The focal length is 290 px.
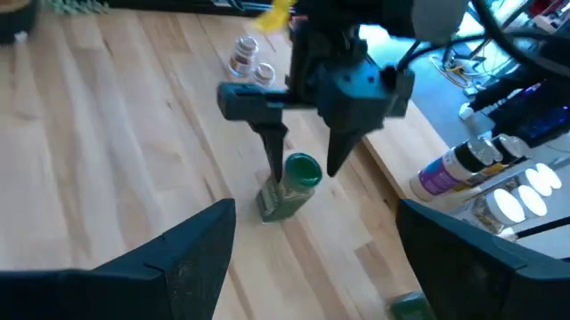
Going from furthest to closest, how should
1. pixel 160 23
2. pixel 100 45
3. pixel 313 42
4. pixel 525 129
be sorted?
1. pixel 525 129
2. pixel 160 23
3. pixel 100 45
4. pixel 313 42

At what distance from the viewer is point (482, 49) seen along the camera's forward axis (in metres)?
3.27

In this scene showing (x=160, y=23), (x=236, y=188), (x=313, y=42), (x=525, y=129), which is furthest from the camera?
(x=525, y=129)

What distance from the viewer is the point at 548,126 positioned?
8.390ft

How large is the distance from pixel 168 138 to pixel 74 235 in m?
0.16

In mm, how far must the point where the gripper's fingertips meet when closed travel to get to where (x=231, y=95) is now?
148

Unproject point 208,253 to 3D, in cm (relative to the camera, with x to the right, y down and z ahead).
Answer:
(-2.2, 2.6, 8.0)

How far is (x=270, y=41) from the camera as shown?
1.995 ft

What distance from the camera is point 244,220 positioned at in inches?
14.58

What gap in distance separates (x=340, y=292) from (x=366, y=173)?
0.21 m

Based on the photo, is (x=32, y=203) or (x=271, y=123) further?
(x=32, y=203)

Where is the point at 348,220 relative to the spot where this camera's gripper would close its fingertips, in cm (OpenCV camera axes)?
(7.9, 7.0, 32.8)

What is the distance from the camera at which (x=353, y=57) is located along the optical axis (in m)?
0.23

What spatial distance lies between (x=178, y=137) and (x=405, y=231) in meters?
0.36

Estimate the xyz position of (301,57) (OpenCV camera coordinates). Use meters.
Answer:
(0.010, -0.089, 0.244)

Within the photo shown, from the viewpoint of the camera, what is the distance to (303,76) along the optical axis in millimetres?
248

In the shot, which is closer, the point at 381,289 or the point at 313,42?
the point at 313,42

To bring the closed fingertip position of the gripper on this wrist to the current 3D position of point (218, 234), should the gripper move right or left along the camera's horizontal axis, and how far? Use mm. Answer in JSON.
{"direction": "left", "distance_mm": 32}

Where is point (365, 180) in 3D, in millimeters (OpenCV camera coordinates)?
(130, 33, 496)

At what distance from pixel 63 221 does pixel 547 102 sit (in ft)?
10.91

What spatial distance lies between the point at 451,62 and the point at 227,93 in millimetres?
3551

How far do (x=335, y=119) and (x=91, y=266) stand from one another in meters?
0.27

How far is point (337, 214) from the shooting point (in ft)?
1.42

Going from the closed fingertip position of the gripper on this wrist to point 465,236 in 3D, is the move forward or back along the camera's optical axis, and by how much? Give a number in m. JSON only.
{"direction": "back", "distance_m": 0.036}

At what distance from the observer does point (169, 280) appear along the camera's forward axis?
60mm

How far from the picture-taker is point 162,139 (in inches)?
15.18

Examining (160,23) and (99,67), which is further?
(160,23)
